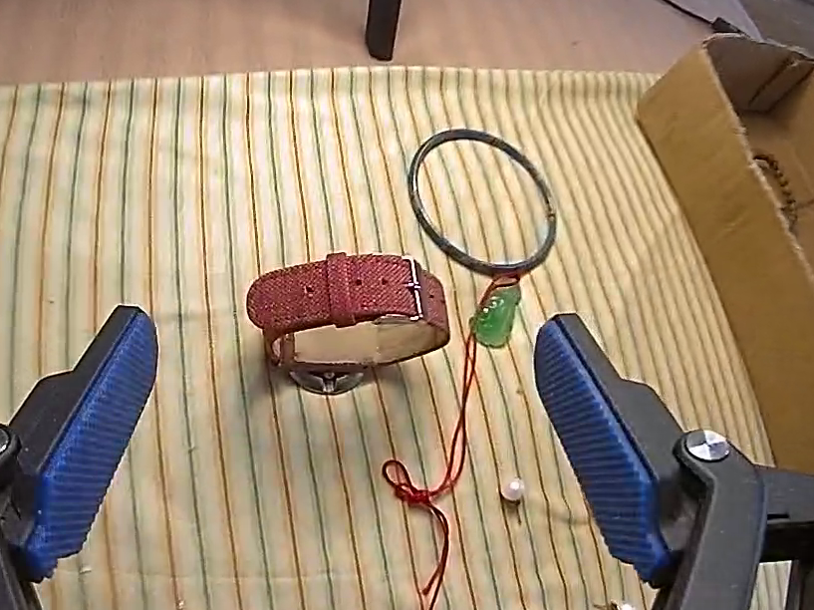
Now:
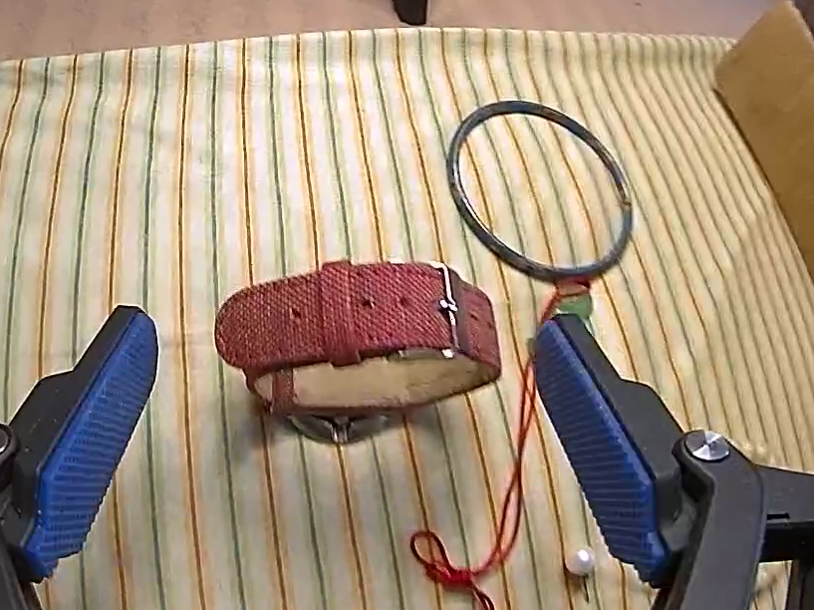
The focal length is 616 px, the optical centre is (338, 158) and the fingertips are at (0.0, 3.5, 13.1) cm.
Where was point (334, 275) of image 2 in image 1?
[336, 263]
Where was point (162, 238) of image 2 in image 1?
[189, 236]
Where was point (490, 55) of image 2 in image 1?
[445, 89]
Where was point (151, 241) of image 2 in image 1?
[180, 238]
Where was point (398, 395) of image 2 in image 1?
[372, 356]
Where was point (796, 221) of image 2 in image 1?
[700, 233]
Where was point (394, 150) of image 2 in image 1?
[366, 167]
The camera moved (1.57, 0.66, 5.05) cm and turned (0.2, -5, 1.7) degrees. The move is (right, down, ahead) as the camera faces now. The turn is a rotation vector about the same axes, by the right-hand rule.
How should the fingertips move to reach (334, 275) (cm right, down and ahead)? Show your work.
Match in image 1: (336, 263)
Lens distortion: small
Without the rotation = (336, 263) rotated by (-0.2, 5, -1.7) degrees = (393, 265)
Parallax in x = 393 - 334 = 59 px
Pixels from centre = 393 - 338 = 55 px
Depth = (focal length · move right - pixels from centre · move ahead) / parallax = (616 · 1.57 - 55 · 5.05) / 59 = (967.12 - 277.75) / 59 = 689.37 / 59 = 11.7 cm
Right of the camera = (x - centre x) · depth / focal length = (334 - 338) · 11.7 / 616 = -0.1 cm
Down from the camera = (y - centre y) · depth / focal length = (275 - 158) · 11.7 / 616 = 2.2 cm
Offset = (right, down, depth) - fingertips = (-0.1, 2.2, 11.7) - (0.0, 3.5, 13.1) = (-0.1, -1.3, -1.4) cm
Between the fingers? maybe
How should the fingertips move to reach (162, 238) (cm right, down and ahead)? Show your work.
Match in image 1: (189, 236)
Lens distortion: small
Without the rotation = (189, 236) rotated by (-0.2, 5, -1.7) degrees = (247, 240)
Parallax in x = 247 - 162 = 85 px
Pixels from centre = 247 - 338 = -91 px
Depth = (focal length · move right - pixels from centre · move ahead) / parallax = (616 · 1.57 - (-91) · 5.05) / 85 = (967.12 - (-459.55)) / 85 = 1426.67 / 85 = 16.8 cm
Right of the camera ≈ -5.0 cm
Down from the camera ≈ 2.3 cm
Offset = (right, down, depth) - fingertips = (-5.0, 2.3, 16.8) - (0.0, 3.5, 13.1) = (-5.0, -1.2, 3.7) cm
Between the fingers? no
